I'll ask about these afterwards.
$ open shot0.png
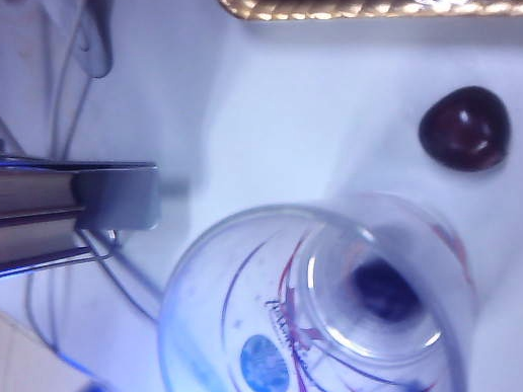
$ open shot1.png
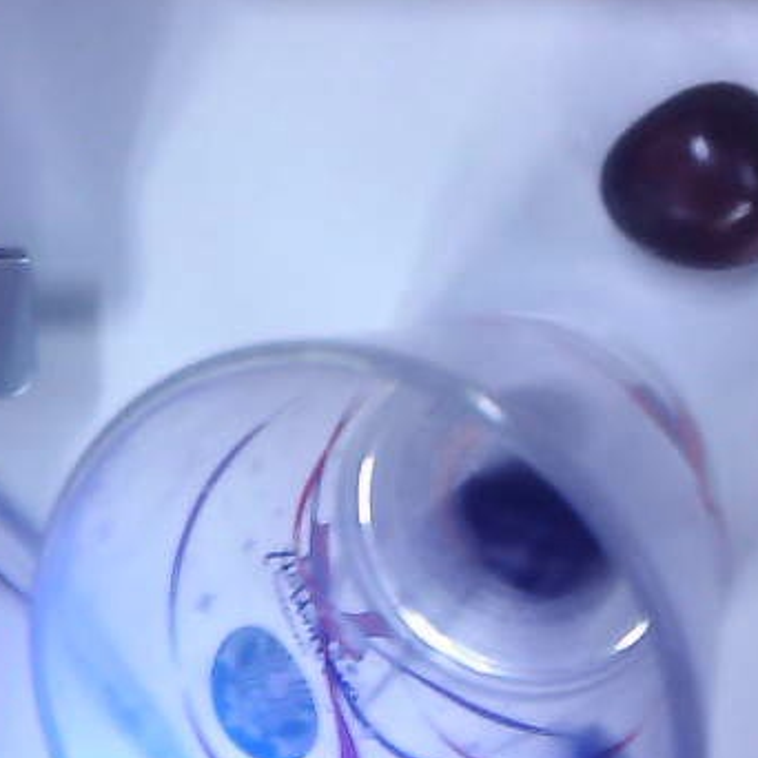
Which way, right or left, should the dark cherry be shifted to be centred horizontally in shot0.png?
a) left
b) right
a) left
